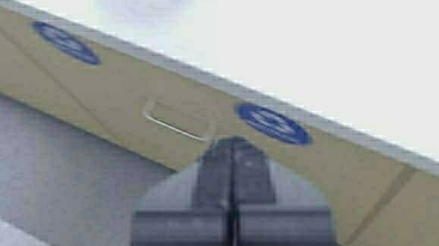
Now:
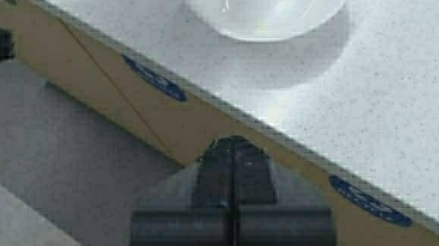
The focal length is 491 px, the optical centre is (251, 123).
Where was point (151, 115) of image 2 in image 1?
[85, 96]
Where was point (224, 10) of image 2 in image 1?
out of view
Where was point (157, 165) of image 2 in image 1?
[112, 157]
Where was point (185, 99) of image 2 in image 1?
[99, 61]
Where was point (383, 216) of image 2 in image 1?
[288, 136]
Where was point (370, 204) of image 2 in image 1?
[273, 128]
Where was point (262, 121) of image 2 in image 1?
[146, 49]
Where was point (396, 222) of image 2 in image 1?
[299, 139]
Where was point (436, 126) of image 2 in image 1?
[295, 27]
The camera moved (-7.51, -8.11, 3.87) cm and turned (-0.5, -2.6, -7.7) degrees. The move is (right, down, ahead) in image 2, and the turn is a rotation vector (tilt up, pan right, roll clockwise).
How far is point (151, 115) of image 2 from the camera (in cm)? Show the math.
Same point in image 1: (85, 96)
Lens distortion: small
Corrected for the turn = (85, 96) rotated by (0.5, 2.6, 7.7) degrees = (115, 72)
Disparity in y = 72 - 115 = -43 px
Pixels from centre = 72 - 123 = -51 px
Depth = (focal length * move down - pixels from centre * move ahead) / disparity = (491 * (-8.11) - (-51) * 3.87) / (-43) = (-3982.01 - (-197.37)) / (-43) = -3784.64 / (-43) = 88.0 cm
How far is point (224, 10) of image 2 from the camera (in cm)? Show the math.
Same point in image 1: out of view, so can't triangulate
Estimated depth ≈ 41.6 cm
